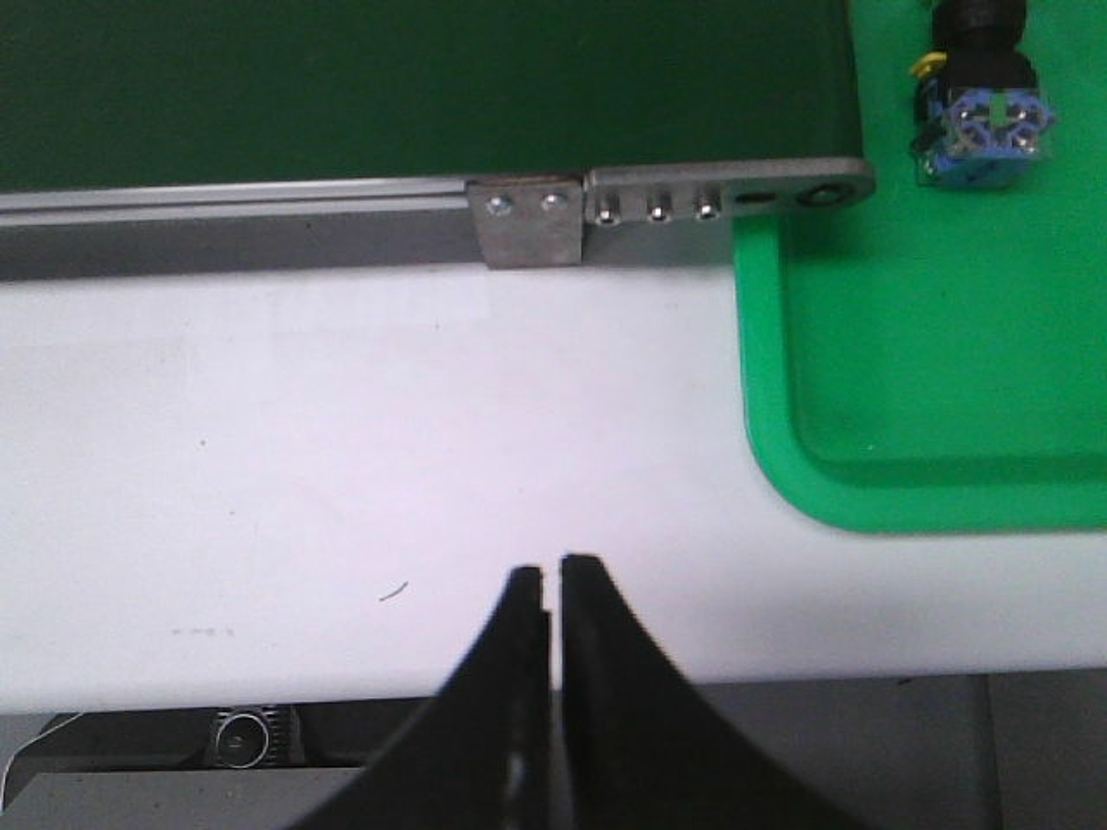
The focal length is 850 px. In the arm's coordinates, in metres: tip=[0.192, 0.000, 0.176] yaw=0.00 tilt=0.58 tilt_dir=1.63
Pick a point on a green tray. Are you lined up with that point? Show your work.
Green tray: pixel (924, 327)
Spot straight below the gripper: (587, 602)
Error right in the image ≈ 0.119 m
Error up in the image ≈ 0.090 m
Image right, in the arm's axes = (cos(yaw), sin(yaw)) = (cos(0.00), sin(0.00)) = (1.000, 0.000)
Image up, in the arm's axes = (-sin(yaw), cos(yaw)) = (0.000, 1.000)
Move = error right × image right + error up × image up = 0.119 × (1.000, 0.000) + 0.090 × (0.000, 1.000) = (0.119, 0.090) m
Goal = tip + move = (0.192, 0.000) + (0.119, 0.090) = (0.311, 0.090) m
Length of the move = √(0.119² + 0.090²) = 0.149 m
Lined up (within 0.02 m)? 0.149 ≥ 0.02, so no
